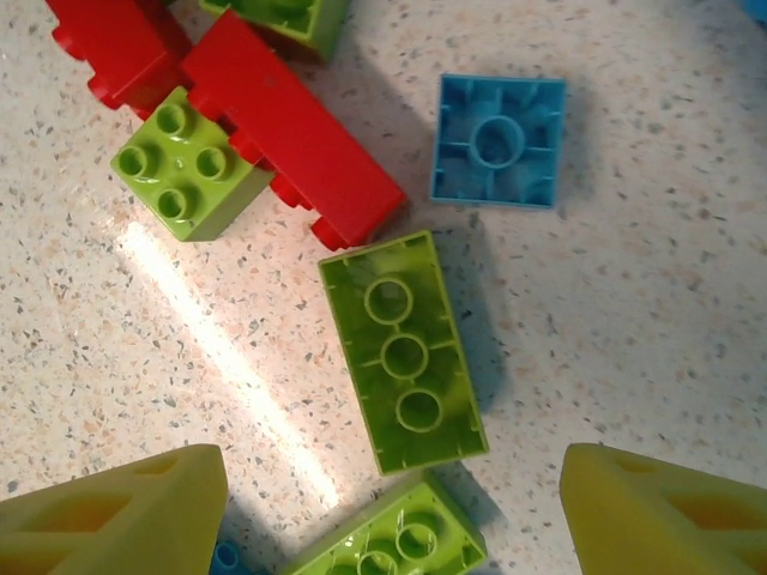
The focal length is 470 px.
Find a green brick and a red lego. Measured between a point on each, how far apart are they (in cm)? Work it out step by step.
Green brick: at (396, 322), depth ≈ 12.8 cm
Red lego: at (246, 90), depth ≈ 11.5 cm
Offset across the image ≈ 6.9 cm
Depth offset = 12.8 − 11.5 = 1.3 cm
Distance = √(offset across the image² + depth offset²) = √(6.9² + 1.3²) = 7.0 cm
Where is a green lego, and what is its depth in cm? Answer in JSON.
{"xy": [414, 530], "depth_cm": 15.0}
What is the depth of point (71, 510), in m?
0.070
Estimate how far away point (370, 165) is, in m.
0.115
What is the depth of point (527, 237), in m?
0.143
